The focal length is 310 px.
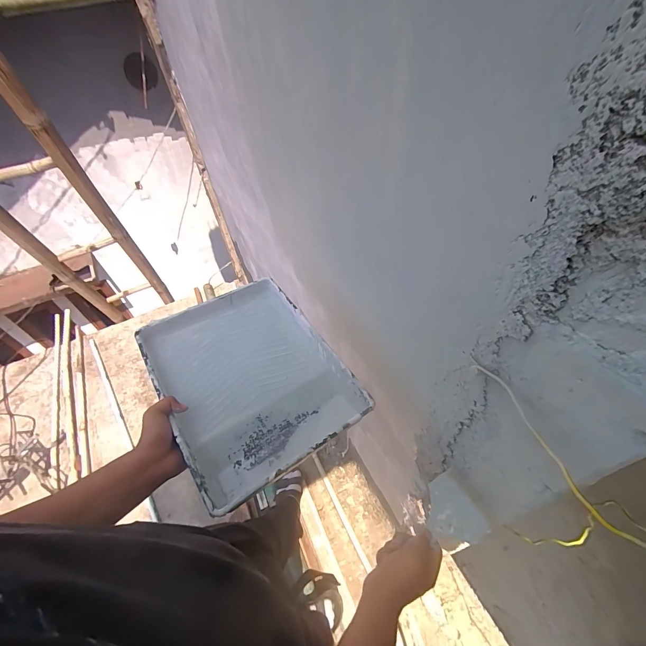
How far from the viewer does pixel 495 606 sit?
1109 millimetres

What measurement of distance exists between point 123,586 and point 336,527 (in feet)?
4.018

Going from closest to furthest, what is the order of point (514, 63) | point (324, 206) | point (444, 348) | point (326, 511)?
point (514, 63) < point (444, 348) < point (324, 206) < point (326, 511)

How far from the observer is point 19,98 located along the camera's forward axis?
93.3 centimetres

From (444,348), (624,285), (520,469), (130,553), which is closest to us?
(624,285)

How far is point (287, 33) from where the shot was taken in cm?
61.6

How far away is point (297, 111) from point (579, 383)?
2.545 feet

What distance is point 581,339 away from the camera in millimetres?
260

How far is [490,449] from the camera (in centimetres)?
44.0

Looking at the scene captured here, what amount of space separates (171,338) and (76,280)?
1546 millimetres

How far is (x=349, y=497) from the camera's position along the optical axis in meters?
1.339

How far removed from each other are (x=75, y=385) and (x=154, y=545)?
2.101m

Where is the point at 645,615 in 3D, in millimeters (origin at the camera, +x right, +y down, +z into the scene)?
(1121, 1016, 1092)

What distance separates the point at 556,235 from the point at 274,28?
0.688 meters

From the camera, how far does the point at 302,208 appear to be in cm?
109.4

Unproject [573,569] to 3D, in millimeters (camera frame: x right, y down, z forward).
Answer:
(926, 912, 1160)

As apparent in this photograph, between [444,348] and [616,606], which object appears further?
[616,606]

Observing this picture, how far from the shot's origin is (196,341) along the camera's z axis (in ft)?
1.961

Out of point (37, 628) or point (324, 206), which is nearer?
point (37, 628)

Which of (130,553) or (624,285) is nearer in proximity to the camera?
(624,285)

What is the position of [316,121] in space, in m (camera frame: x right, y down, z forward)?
(-0.015, -0.496, 0.773)

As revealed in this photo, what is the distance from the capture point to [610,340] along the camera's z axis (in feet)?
0.790

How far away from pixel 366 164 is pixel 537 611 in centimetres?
160.0
